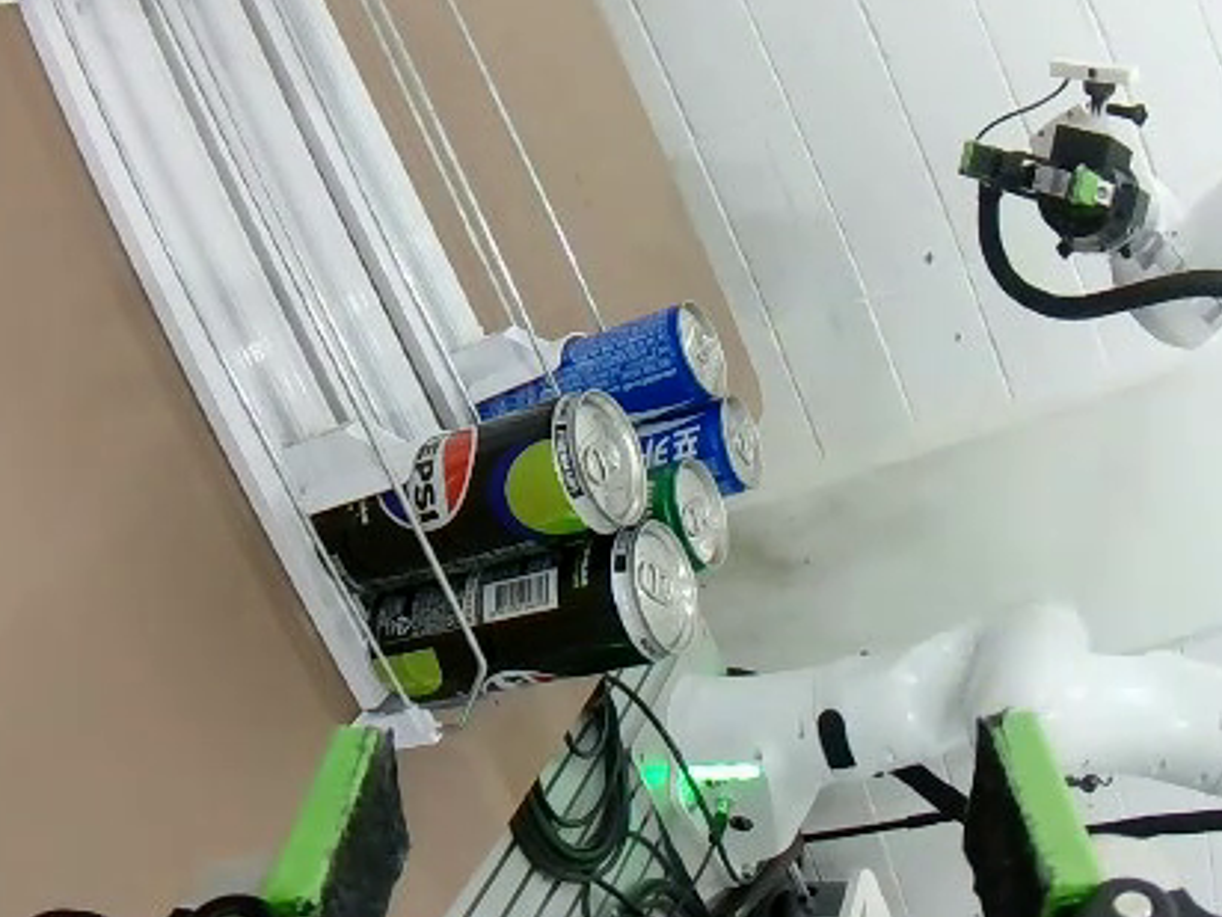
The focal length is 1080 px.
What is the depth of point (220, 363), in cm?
43.5
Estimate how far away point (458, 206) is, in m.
0.646
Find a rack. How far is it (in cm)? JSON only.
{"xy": [241, 152], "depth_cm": 46.9}
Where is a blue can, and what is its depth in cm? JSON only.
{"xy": [662, 360], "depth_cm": 52.2}
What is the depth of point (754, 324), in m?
2.056
